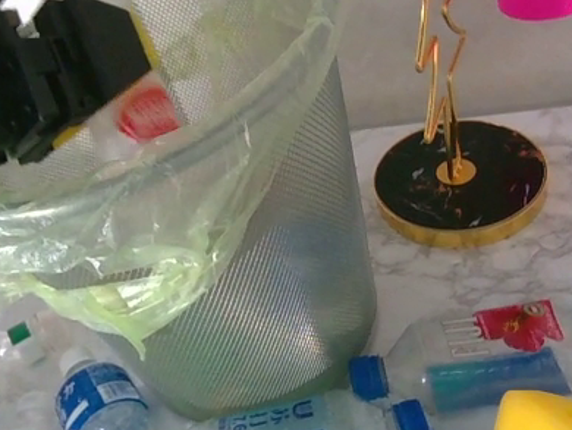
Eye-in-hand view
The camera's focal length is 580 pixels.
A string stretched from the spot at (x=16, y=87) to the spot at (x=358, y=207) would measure 0.23 m.
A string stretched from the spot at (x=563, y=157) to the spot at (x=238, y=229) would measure 0.41 m.
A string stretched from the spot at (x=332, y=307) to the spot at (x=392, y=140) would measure 0.31 m.
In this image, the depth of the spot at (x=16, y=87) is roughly 0.26 m.
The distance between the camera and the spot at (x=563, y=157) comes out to 0.56 m.
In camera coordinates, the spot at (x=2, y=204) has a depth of 0.24 m.
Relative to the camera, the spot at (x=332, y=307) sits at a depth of 0.38 m.
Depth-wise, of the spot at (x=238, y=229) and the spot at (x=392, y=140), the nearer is the spot at (x=238, y=229).
